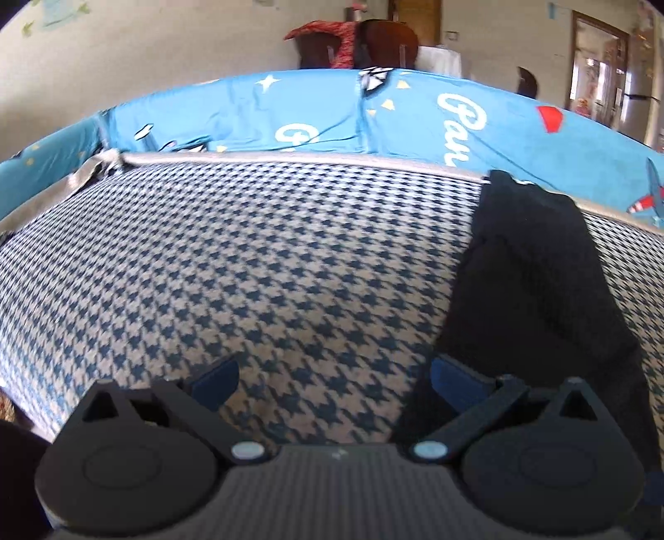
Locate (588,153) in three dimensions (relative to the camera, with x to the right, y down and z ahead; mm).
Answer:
(460, -245, 389)

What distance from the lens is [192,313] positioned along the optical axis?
0.241 meters

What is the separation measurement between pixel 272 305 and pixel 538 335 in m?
0.221

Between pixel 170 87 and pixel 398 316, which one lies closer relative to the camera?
pixel 398 316

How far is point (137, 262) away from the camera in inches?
11.80

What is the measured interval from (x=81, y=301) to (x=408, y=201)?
0.412 meters

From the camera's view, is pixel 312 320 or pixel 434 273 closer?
pixel 312 320

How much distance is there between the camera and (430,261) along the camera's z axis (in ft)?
0.982

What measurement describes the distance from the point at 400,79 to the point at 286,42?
1.602m

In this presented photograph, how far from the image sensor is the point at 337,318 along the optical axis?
24.0 cm

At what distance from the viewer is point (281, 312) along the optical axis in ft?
0.801

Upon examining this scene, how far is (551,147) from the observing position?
0.410 meters

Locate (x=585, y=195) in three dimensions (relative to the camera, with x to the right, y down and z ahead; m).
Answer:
(0.458, -0.168, 0.420)

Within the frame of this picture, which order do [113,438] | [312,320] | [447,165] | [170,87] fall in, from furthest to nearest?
[170,87] → [447,165] → [312,320] → [113,438]

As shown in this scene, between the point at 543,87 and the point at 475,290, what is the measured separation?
4.050 m

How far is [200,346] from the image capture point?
21.4 cm

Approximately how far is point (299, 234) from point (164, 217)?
0.212m

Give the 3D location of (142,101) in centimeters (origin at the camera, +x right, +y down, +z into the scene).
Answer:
(-47.8, -45.0, 53.8)

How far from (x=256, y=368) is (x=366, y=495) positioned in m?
0.170

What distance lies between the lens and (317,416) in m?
0.175

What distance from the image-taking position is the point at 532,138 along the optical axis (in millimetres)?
415

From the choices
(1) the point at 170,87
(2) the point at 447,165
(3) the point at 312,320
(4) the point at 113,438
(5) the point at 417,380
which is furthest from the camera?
(1) the point at 170,87

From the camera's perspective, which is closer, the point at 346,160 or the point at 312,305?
the point at 312,305
